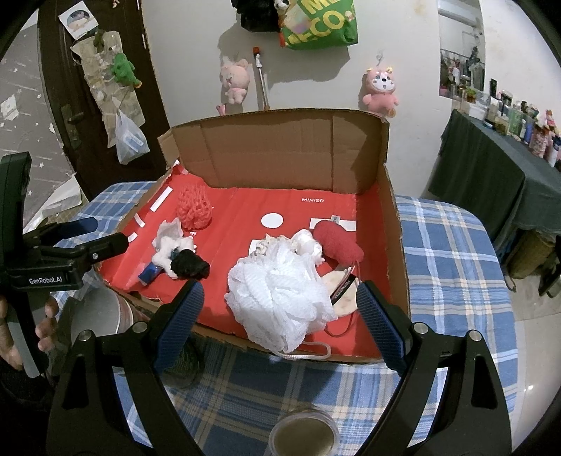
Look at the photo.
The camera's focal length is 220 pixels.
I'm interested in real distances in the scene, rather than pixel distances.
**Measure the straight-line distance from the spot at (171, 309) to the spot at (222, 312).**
5.8 in.

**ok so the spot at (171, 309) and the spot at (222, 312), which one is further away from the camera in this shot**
The spot at (222, 312).

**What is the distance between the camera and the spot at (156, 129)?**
49.5 in.

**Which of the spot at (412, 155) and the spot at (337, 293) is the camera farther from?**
The spot at (412, 155).

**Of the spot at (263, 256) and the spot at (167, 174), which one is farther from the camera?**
The spot at (167, 174).

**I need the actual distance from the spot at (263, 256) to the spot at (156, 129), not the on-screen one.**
60.2 in.

